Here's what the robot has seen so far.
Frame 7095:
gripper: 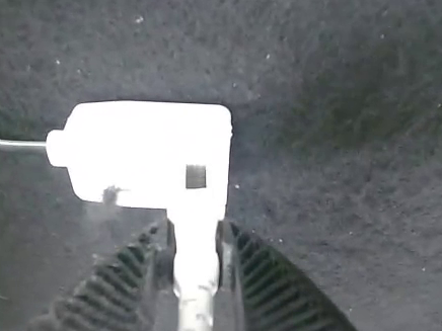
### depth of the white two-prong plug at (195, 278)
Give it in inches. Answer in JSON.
{"value_in": 4.7}

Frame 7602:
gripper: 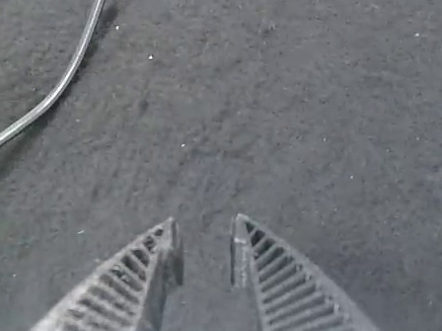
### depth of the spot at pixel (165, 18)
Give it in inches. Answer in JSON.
{"value_in": 8.3}

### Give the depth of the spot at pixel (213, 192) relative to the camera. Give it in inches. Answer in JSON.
{"value_in": 7.2}

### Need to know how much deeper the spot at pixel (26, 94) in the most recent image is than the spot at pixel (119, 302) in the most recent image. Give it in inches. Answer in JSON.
{"value_in": 4.1}

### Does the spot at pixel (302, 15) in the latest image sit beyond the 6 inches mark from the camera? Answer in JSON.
{"value": true}

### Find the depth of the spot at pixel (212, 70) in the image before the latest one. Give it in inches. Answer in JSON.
{"value_in": 5.2}

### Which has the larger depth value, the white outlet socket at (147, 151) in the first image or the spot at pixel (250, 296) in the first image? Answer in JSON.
{"value": "white outlet socket at (147, 151) in the first image"}

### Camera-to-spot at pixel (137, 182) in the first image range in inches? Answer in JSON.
{"value_in": 5.4}

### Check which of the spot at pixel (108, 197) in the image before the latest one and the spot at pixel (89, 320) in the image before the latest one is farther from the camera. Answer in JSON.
{"value": "spot at pixel (108, 197) in the image before the latest one"}

